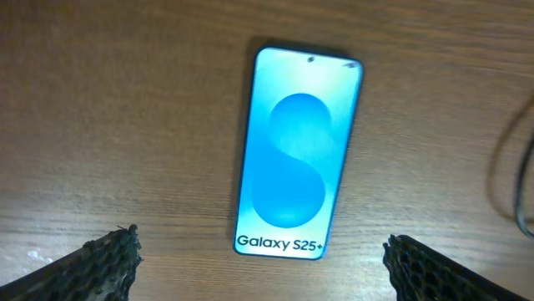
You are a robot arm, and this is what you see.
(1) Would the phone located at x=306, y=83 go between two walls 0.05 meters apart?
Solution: no
